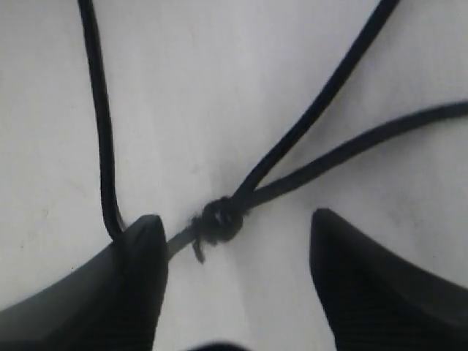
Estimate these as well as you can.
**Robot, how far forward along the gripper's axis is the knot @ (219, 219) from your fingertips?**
Approx. 7cm.

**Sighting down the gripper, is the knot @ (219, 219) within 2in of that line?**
yes

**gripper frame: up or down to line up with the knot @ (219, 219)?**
Down.

